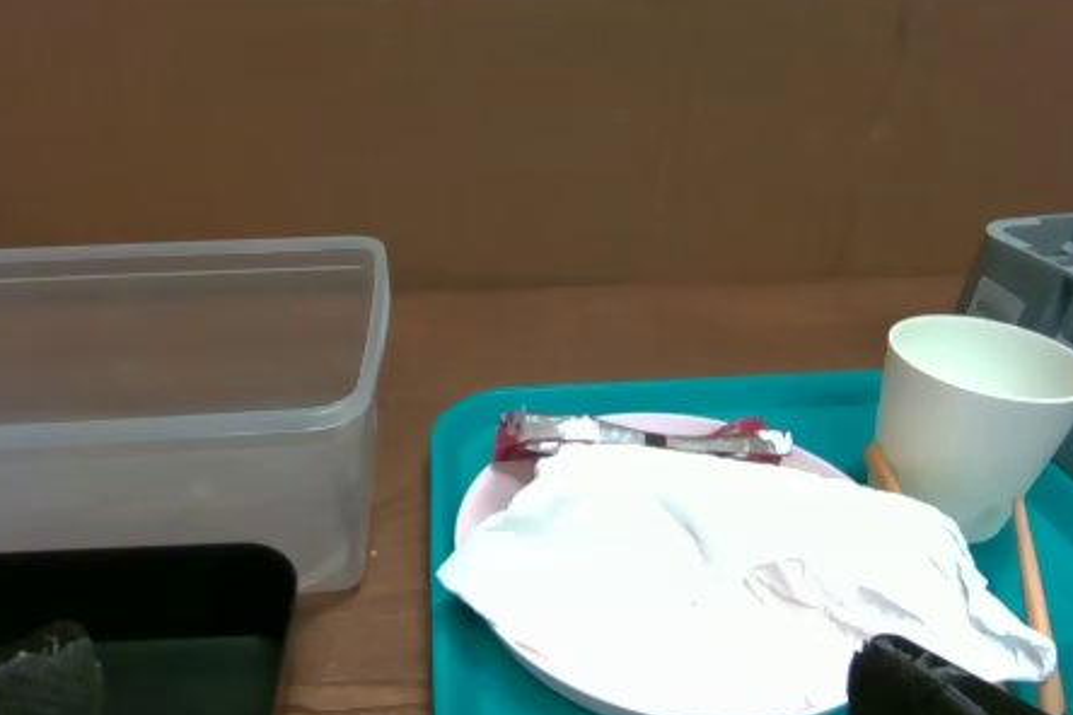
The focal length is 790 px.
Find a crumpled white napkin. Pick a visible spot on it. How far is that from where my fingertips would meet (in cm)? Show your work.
Where the fingertips would meet: pixel (470, 666), depth ≈ 9.5 cm
Crumpled white napkin: pixel (718, 554), depth ≈ 29.6 cm
Forward = object depth − fingertip depth = 29.6 − 9.5 = 20.1 cm
Right of the fingertips ≈ 9.2 cm
Down from the fingertips ≈ 2.9 cm
Distance = √(forward² + right² + down²) = √(20.1² + 9.2² + 2.9²) = 22.3 cm
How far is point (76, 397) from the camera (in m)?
0.460
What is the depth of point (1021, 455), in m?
0.309
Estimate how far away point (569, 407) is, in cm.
44.8
